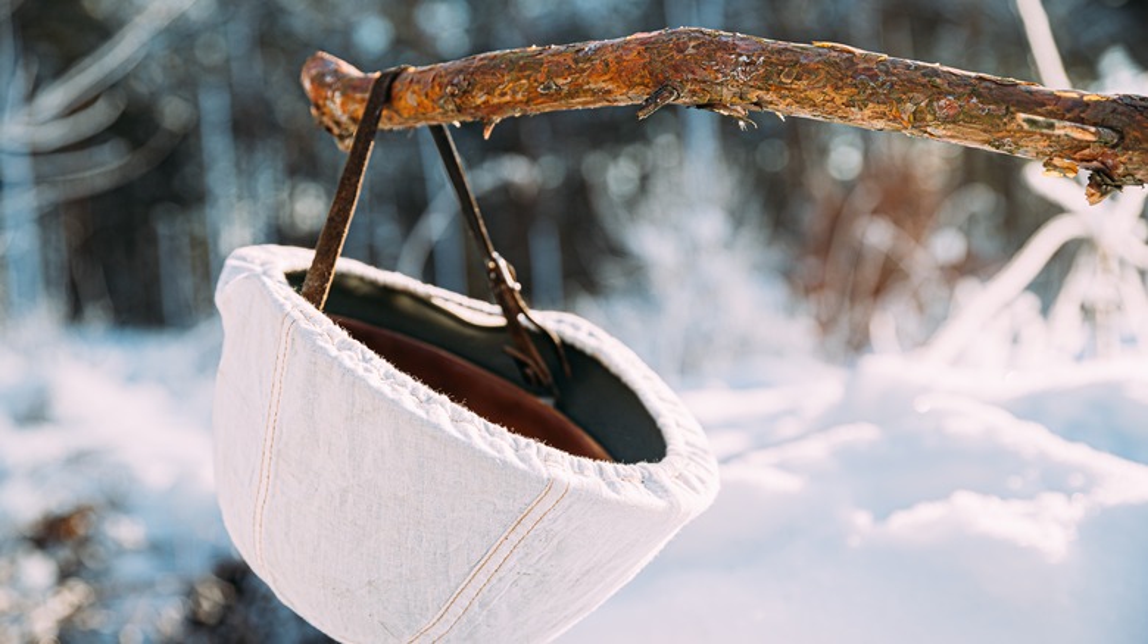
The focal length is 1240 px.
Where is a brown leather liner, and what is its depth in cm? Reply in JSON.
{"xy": [477, 388], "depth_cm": 67.7}
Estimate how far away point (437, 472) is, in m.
0.473
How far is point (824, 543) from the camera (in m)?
0.671
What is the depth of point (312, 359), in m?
0.487
